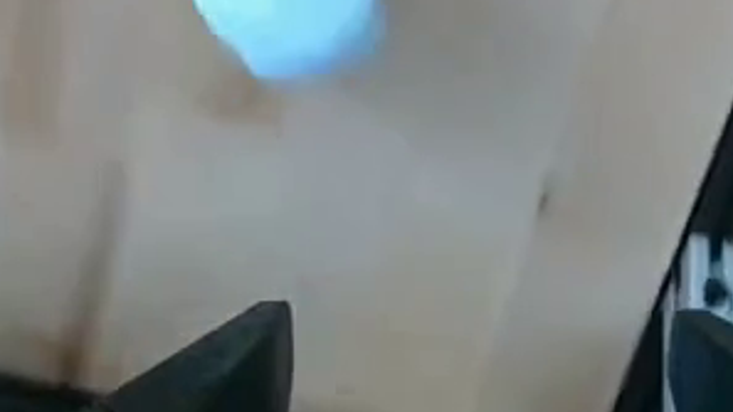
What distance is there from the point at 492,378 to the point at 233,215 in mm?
109

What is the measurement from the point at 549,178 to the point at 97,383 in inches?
6.78

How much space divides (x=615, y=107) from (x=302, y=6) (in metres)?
0.133

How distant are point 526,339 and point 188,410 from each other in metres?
0.224

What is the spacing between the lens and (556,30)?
25.0cm

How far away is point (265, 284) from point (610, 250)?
0.120 metres

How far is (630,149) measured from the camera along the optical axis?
262mm

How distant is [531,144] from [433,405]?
0.102 meters

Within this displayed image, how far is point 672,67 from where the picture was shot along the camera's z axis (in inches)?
9.99

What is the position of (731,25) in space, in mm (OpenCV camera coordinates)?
(118, -58, 250)

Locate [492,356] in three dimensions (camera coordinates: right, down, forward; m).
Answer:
(0.046, 0.054, 0.285)

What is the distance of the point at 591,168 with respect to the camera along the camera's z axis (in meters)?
0.264

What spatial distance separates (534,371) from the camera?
287 mm

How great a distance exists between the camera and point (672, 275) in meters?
0.276

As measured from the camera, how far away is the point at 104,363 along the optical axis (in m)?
0.284

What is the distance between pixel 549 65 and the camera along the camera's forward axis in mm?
253

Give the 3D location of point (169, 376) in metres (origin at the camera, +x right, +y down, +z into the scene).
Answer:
(-0.020, 0.017, 0.082)

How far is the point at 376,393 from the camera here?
28.9cm
